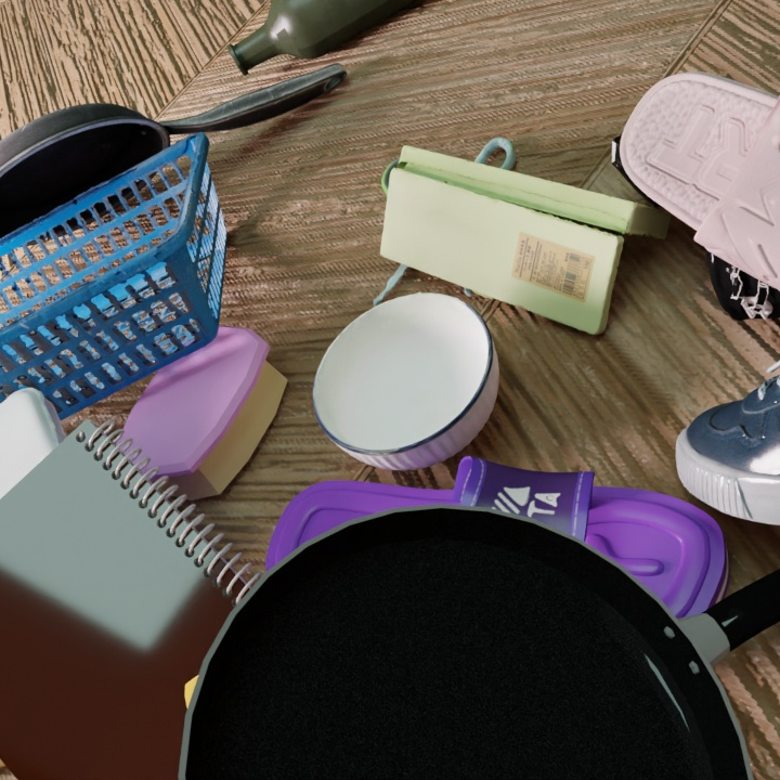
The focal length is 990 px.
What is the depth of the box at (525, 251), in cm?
68.4
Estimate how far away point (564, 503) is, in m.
0.494
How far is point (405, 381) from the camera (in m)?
0.591
